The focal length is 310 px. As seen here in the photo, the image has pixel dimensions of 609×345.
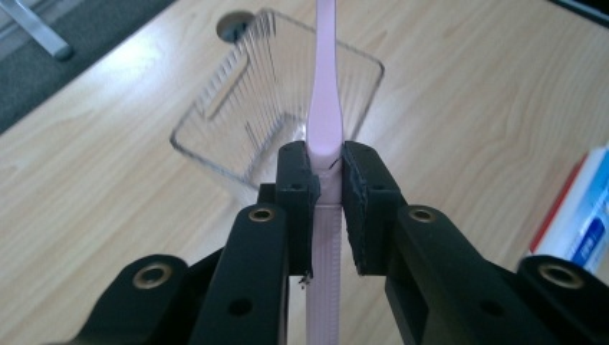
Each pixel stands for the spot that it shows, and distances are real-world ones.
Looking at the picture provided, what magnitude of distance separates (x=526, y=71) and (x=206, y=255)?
1.186 feet

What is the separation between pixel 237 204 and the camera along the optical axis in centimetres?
27.4

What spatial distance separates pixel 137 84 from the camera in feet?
1.059

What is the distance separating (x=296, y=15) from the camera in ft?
1.153

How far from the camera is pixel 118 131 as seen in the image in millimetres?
303

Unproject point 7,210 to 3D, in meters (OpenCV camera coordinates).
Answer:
(-0.266, 0.034, 0.278)

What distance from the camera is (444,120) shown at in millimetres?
301

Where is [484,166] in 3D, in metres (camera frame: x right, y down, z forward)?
(0.165, -0.006, 0.284)

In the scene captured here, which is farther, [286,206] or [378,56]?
[378,56]

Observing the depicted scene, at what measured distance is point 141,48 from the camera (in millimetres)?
339

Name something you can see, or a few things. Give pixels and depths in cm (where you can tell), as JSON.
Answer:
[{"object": "clear ribbed holder", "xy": [216, 135]}, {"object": "pink toothbrush", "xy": [325, 108], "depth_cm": 10.7}, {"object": "table", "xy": [467, 108], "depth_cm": 30.5}]

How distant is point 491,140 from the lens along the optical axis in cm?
29.2

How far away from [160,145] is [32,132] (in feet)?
0.431

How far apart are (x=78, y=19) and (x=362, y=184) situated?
4.800 feet

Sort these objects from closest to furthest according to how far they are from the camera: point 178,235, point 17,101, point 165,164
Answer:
1. point 178,235
2. point 165,164
3. point 17,101

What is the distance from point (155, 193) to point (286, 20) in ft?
0.614

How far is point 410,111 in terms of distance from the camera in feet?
1.000

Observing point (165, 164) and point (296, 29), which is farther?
point (165, 164)
